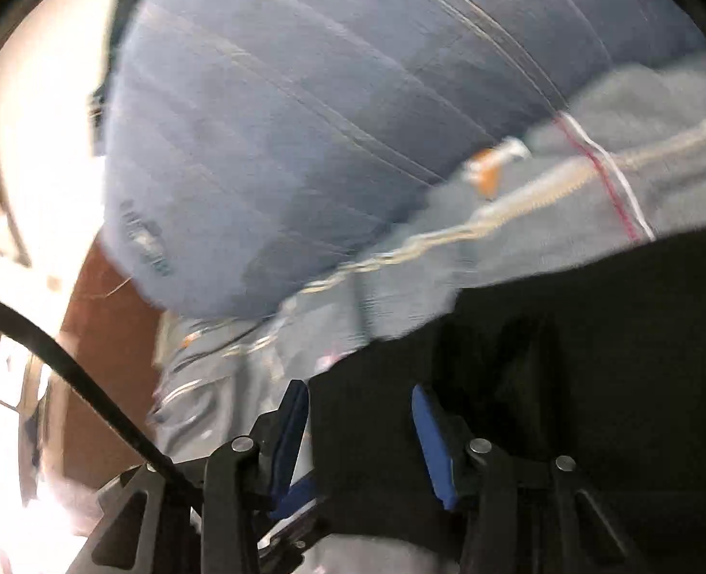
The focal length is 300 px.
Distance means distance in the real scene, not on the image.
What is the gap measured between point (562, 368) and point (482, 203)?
0.15m

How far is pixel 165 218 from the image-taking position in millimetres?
396

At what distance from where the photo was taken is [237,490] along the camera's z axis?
6.0 cm

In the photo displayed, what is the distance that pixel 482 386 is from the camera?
0.14m

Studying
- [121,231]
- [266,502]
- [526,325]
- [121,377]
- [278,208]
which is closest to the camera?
[266,502]

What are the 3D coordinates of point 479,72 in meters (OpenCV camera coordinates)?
(0.101, -0.179, 0.179)

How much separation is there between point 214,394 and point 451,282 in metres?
0.47

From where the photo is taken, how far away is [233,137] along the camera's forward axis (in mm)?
278

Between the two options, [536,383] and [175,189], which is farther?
[175,189]

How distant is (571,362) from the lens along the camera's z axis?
0.354 ft

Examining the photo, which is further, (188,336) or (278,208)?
(188,336)

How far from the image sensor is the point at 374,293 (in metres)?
0.29

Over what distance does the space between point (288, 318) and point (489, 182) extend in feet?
1.06

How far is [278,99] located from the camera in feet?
0.79

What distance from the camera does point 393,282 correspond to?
0.28 meters

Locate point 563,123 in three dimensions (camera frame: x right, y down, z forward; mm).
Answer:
(175, -143, 175)

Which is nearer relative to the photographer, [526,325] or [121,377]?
[526,325]

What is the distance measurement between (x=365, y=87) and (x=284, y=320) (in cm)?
33.0

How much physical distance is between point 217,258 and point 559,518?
483mm

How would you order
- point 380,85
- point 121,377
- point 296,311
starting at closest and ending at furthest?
1. point 380,85
2. point 296,311
3. point 121,377

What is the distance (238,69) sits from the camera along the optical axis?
0.720ft

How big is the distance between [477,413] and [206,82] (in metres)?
0.37

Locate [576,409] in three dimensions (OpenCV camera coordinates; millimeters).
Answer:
(103, 54, 98)
